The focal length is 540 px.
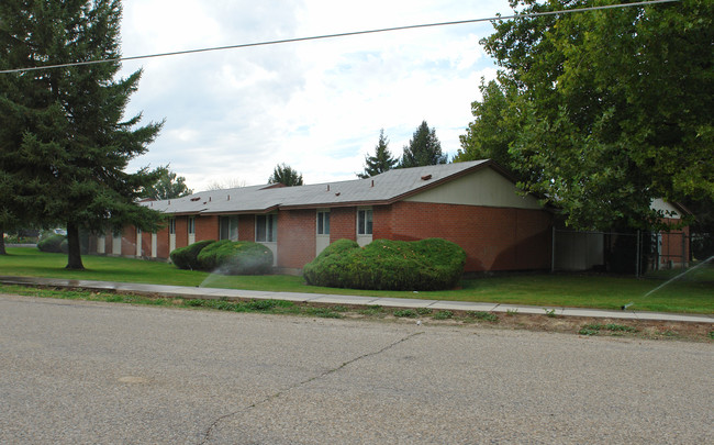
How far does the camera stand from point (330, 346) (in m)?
7.95

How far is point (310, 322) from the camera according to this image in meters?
10.6

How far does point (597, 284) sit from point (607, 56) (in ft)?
27.1

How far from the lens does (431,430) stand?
4.41 meters

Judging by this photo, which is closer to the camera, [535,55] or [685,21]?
[685,21]

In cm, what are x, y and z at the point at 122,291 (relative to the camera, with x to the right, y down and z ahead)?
(-673, 199, 1561)

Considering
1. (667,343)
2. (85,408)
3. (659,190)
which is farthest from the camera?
(659,190)

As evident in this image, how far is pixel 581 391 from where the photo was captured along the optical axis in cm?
566

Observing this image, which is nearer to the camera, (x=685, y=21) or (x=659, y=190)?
(x=685, y=21)

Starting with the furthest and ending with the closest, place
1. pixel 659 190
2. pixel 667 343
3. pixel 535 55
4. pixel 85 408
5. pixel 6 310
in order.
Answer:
pixel 535 55 → pixel 659 190 → pixel 6 310 → pixel 667 343 → pixel 85 408

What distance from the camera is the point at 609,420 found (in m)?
4.73

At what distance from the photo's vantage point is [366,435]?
4281mm

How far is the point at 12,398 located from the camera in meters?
5.18

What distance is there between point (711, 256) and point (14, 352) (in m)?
40.6

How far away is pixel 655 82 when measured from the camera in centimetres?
1641

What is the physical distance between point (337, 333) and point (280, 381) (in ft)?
11.2

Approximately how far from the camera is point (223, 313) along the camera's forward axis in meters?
11.9

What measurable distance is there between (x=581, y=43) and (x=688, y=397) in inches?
633

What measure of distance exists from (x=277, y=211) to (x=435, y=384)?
20.9 meters

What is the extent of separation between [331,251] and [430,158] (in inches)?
1945

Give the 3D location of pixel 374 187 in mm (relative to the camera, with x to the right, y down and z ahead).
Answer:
(732, -1510, 23359)

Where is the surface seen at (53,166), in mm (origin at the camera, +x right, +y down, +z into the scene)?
(-13416, -2475, 24016)

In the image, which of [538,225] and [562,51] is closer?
[562,51]
